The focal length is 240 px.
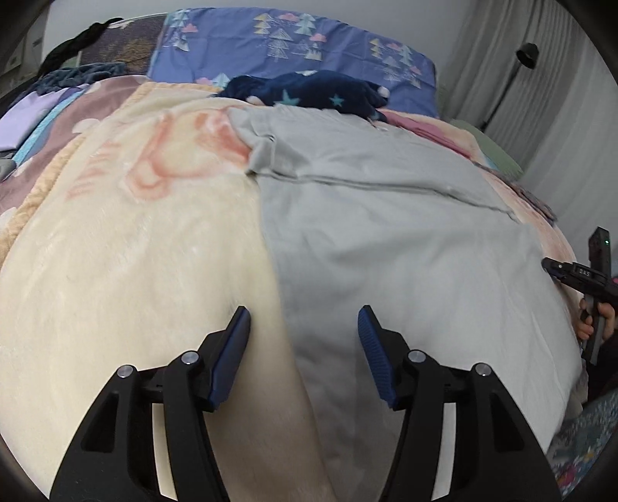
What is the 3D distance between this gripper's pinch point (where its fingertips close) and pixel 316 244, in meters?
0.041

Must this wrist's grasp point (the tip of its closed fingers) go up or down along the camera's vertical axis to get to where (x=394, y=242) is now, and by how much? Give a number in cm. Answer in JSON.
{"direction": "up", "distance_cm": 4.0}

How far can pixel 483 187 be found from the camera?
31.7 cm

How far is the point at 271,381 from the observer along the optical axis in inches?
3.60

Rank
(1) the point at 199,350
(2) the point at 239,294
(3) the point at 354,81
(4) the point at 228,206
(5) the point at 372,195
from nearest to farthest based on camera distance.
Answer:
(1) the point at 199,350 → (2) the point at 239,294 → (4) the point at 228,206 → (5) the point at 372,195 → (3) the point at 354,81

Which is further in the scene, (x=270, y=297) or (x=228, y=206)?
(x=228, y=206)

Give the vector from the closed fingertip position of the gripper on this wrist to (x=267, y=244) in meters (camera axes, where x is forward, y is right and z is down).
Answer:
(0.006, -0.023, -0.038)

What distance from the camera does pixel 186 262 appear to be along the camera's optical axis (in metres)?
0.116

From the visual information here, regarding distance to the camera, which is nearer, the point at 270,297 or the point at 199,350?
the point at 199,350

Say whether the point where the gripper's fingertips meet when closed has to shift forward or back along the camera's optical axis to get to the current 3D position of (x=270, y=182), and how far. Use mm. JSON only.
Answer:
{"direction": "forward", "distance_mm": 43}

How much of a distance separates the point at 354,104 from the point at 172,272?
1.275ft

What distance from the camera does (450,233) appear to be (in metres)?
0.189

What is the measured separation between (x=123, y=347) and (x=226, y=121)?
257mm

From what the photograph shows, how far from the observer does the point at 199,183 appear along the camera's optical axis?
6.20 inches

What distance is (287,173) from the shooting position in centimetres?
18.3

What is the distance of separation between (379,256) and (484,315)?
0.326 ft

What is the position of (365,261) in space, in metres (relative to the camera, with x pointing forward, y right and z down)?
(0.145, 0.036, 0.007)

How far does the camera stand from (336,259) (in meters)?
0.141

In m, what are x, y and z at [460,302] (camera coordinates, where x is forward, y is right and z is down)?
(0.141, 0.109, 0.038)

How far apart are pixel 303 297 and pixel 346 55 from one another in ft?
3.869

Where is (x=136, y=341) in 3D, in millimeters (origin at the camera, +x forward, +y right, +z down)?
(83, -80, 43)

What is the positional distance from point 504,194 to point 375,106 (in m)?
0.321

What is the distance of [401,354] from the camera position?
0.256 feet

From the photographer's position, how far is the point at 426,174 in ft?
0.881

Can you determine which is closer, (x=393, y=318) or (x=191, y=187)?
(x=393, y=318)

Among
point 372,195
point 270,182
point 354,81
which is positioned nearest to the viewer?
point 270,182

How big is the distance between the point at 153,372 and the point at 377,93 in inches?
21.44
